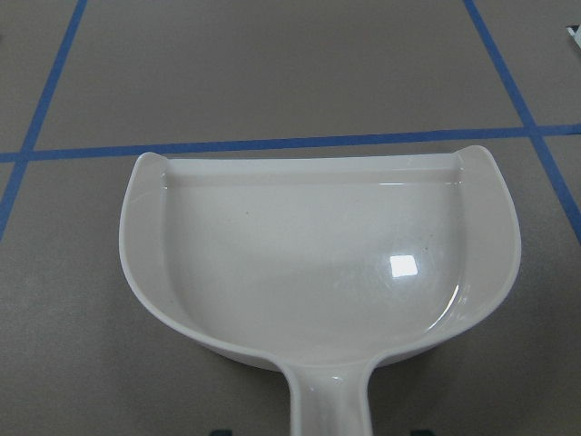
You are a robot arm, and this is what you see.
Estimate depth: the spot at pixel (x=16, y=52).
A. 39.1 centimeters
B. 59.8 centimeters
A.
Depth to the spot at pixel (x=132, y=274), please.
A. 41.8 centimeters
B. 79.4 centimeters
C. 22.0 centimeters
C.
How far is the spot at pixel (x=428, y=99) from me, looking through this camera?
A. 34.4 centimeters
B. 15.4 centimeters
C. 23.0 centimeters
A.
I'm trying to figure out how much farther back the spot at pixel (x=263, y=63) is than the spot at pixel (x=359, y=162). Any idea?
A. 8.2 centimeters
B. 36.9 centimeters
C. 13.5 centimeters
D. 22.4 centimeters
A.
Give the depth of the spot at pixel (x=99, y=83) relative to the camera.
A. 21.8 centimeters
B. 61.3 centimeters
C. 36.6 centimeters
C.
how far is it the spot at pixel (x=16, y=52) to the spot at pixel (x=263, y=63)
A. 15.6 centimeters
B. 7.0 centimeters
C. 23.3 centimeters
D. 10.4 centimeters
C.
